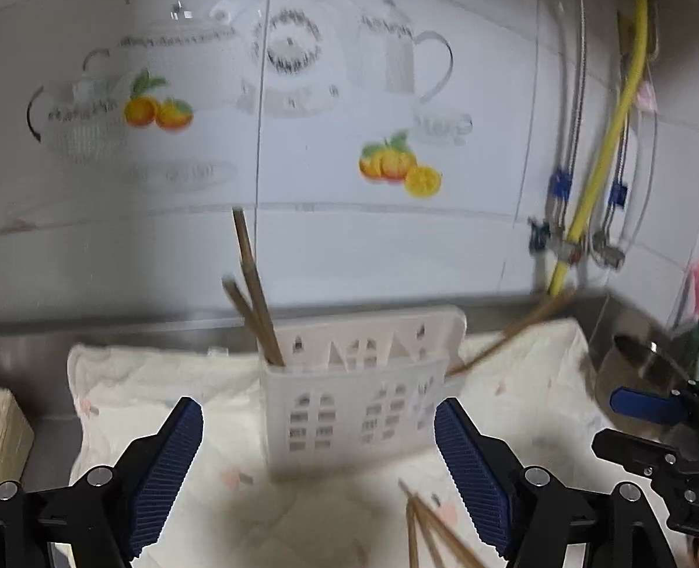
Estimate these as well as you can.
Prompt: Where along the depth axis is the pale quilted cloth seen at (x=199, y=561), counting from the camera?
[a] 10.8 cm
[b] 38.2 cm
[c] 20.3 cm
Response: c

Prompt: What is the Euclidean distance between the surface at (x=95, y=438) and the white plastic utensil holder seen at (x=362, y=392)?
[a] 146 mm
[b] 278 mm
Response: b

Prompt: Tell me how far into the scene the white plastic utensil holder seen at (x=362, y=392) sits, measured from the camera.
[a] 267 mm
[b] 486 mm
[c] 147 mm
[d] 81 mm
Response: a

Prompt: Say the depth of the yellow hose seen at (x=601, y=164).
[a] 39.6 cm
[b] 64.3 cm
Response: a

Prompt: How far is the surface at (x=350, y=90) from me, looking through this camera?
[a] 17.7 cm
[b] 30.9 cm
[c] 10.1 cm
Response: b

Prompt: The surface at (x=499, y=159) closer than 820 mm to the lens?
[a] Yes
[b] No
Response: a

